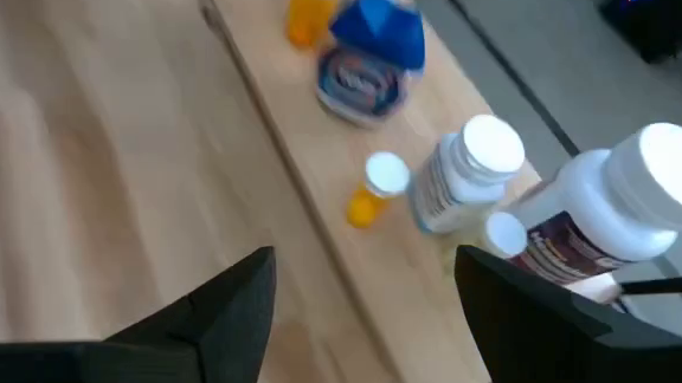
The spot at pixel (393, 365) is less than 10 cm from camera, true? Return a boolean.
false
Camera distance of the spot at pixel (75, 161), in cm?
Looks like 28.1 cm.
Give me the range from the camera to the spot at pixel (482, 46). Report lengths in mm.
Roughly 1673 mm.
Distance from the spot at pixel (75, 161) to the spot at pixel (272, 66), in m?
approx 0.166 m
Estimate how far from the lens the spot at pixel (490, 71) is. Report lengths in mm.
I'd estimate 1598 mm.
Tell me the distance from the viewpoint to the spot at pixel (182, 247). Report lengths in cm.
It's about 27.2 cm away.
